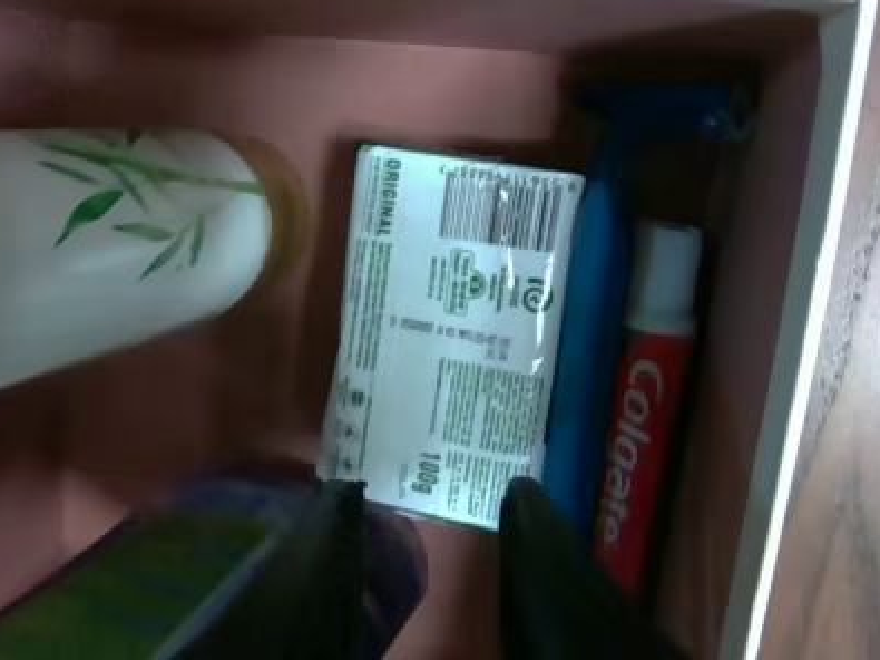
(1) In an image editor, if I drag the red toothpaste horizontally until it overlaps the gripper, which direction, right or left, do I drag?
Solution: left
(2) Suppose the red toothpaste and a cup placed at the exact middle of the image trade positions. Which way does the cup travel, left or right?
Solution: right
